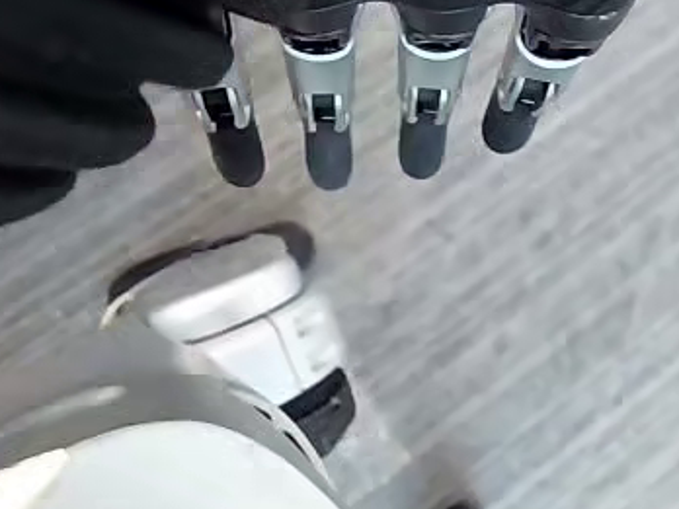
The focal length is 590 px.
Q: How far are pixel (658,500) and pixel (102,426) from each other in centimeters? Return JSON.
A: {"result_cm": 70.2}
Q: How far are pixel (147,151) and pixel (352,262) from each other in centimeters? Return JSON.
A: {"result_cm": 21.7}
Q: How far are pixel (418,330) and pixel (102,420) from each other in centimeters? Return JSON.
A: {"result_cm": 50.3}
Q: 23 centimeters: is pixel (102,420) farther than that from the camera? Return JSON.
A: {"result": false}
